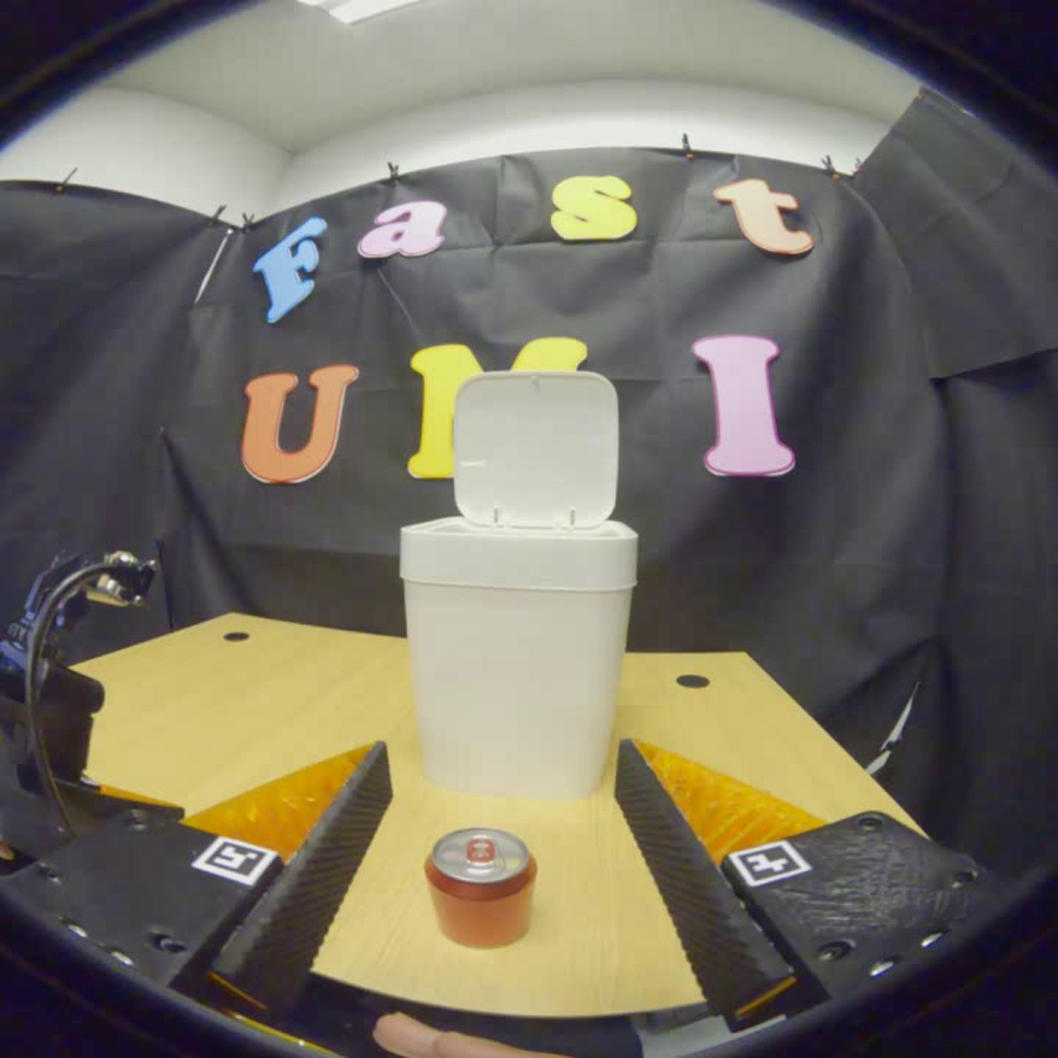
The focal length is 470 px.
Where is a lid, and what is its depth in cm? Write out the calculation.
Location: (535, 416)
Endpoints: (453, 450), (617, 450)
Span in pixels = 617 - 453 = 164 px
Physical span ≈ 19.0 cm
Depth = focal length × physical span / span in pixels = 470 × 19.0 / 164 = 54.5 cm
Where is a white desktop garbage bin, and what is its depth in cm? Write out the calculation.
Location: (522, 567)
Endpoints: (404, 585), (634, 585)
Span in pixels = 634 - 404 = 230 px
Physical span ≈ 18.4 cm
Depth = focal length × physical span / span in pixels = 470 × 18.4 / 230 = 37.6 cm
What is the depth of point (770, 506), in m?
0.74
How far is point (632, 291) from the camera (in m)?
0.79
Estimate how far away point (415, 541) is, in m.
0.37
